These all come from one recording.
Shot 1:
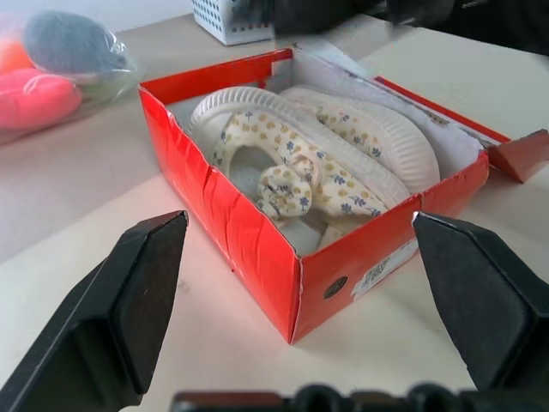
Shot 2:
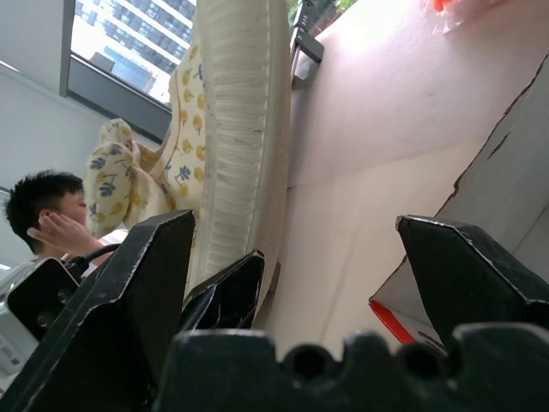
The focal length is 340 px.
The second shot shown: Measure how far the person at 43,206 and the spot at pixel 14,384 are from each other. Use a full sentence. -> The real-world distance between the person at 43,206 and the spot at pixel 14,384 is approximately 97.7 cm.
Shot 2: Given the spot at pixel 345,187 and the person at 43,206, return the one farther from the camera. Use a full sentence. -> Of the spot at pixel 345,187 and the person at 43,206, the one with the larger depth is the person at 43,206.
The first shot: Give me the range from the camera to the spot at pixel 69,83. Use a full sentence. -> Relative to the camera, the spot at pixel 69,83 sits at a depth of 29.3 cm.
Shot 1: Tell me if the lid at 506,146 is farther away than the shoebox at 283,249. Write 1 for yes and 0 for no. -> 1
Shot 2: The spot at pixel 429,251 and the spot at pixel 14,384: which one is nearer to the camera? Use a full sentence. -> Of the spot at pixel 429,251 and the spot at pixel 14,384, the camera is closer to the spot at pixel 14,384.
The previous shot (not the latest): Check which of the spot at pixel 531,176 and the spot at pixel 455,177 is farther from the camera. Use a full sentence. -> Between the spot at pixel 531,176 and the spot at pixel 455,177, the one lying at greater depth is the spot at pixel 531,176.
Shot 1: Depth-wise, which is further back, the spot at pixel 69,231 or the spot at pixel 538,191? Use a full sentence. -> Ranking the spot at pixel 69,231 and the spot at pixel 538,191 by depth, the farther comes out as the spot at pixel 538,191.
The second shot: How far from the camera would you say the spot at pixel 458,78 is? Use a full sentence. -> The range from the camera to the spot at pixel 458,78 is 29.7 cm.
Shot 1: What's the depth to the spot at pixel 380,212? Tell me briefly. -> The depth of the spot at pixel 380,212 is 18.6 cm.
